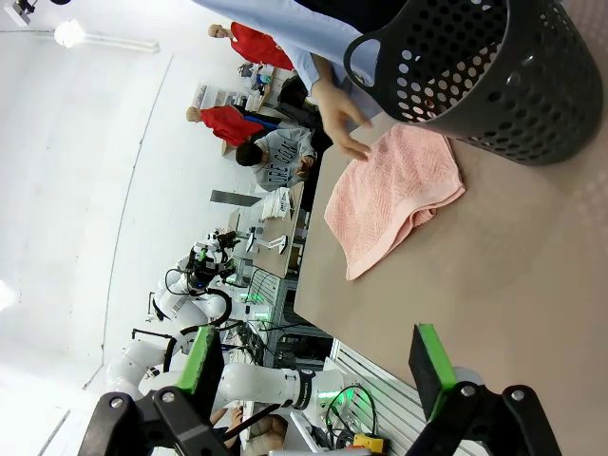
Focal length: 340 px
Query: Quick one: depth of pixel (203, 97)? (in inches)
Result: Pixel (203, 97) is at a depth of 175.5in.
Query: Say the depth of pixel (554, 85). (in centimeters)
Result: From the lens, pixel (554, 85) is about 22.5cm away.
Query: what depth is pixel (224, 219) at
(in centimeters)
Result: The z-distance from the camera to pixel (224, 219) is 462.3cm.
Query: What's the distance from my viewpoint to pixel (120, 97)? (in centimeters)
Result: Pixel (120, 97) has a depth from the camera of 403.1cm.
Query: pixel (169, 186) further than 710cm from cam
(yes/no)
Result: No
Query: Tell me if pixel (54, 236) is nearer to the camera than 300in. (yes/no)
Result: Yes
